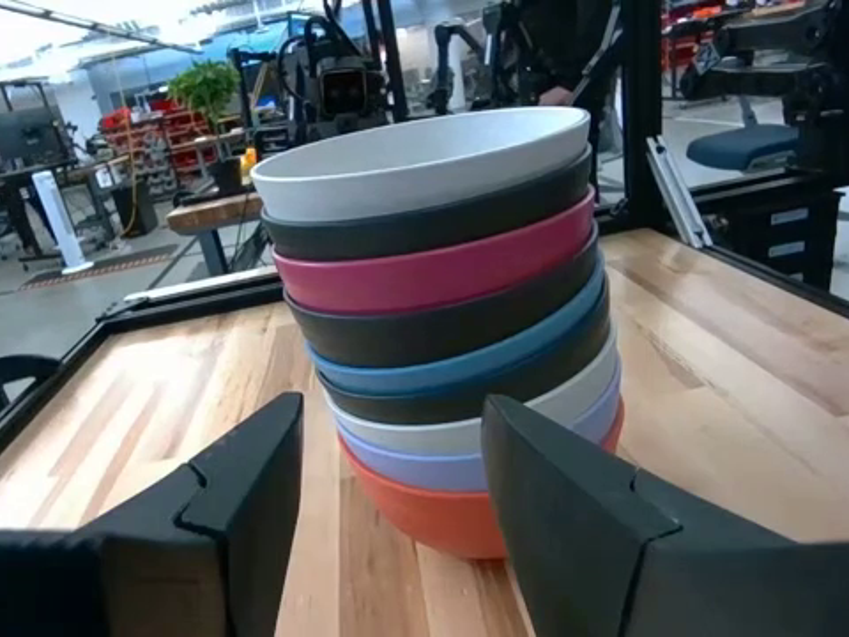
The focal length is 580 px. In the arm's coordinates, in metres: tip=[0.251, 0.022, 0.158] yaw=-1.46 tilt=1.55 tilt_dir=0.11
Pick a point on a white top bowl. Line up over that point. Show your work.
White top bowl: pixel (321, 188)
Where the gripper would land: below the image
Offset right in the image ≈ -0.014 m
Offset up in the image ≈ 0.114 m
Image right, in the arm's axes = (cos(yaw), sin(yaw)) = (cos(-1.46), sin(-1.46)) = (0.111, -0.994)
Image up, in the arm's axes = (-sin(yaw), cos(yaw)) = (0.994, 0.111)
Move = offset right × image right + offset up × image up = -0.014 × (0.111, -0.994) + 0.114 × (0.994, 0.111) = (0.112, 0.027) m
New position = tip + move = (0.251, 0.022) + (0.112, 0.027) = (0.363, 0.049) m
Distance to move = √(0.112² + 0.027²) = 0.115 m
Lined up already (within 0.02 m)? 0.115 ≥ 0.02, so no
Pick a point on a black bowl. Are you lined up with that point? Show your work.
Black bowl: pixel (485, 214)
Where the gripper would land: below the image
Offset right in the image ≈ 0.041 m
Offset up in the image ≈ 0.106 m
Image right, in the arm's axes = (cos(yaw), sin(yaw)) = (cos(-1.46), sin(-1.46)) = (0.111, -0.994)
Image up, in the arm's axes = (-sin(yaw), cos(yaw)) = (0.994, 0.111)
Move = offset right × image right + offset up × image up = 0.041 × (0.111, -0.994) + 0.106 × (0.994, 0.111) = (0.110, -0.029) m
New position = tip + move = (0.251, 0.022) + (0.110, -0.029) = (0.361, -0.007) m
Distance to move = √(0.110² + (-0.029)²) = 0.114 m
Lined up (within 0.02 m)? 0.114 ≥ 0.02, so no
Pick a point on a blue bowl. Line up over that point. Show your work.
Blue bowl: pixel (375, 381)
Where the gripper would land: below the image
Offset right in the image ≈ -0.011 m
Offset up in the image ≈ 0.122 m
Image right, in the arm's axes = (cos(yaw), sin(yaw)) = (cos(-1.46), sin(-1.46)) = (0.111, -0.994)
Image up, in the arm's axes = (-sin(yaw), cos(yaw)) = (0.994, 0.111)
Move = offset right × image right + offset up × image up = -0.011 × (0.111, -0.994) + 0.122 × (0.994, 0.111) = (0.120, 0.024) m
New position = tip + move = (0.251, 0.022) + (0.120, 0.024) = (0.371, 0.046) m
Distance to move = √(0.120² + 0.024²) = 0.122 m
Lined up already (within 0.02 m)? 0.122 ≥ 0.02, so no
